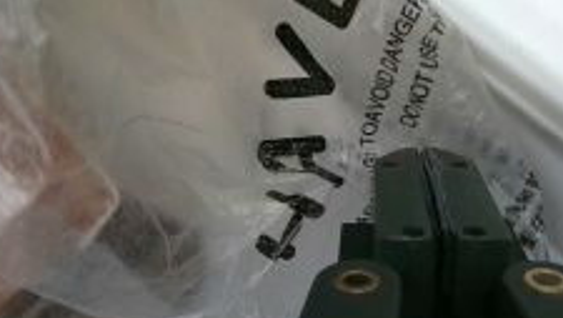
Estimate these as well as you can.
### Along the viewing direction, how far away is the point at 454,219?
The point at 454,219 sits about 80 millimeters away.

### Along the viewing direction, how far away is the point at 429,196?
The point at 429,196 sits about 90 millimeters away.

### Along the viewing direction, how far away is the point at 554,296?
The point at 554,296 sits about 65 millimeters away.

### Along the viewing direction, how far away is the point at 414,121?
The point at 414,121 sits about 106 millimeters away.

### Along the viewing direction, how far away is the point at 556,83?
The point at 556,83 sits about 114 millimeters away.

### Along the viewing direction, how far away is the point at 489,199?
The point at 489,199 sits about 86 millimeters away.

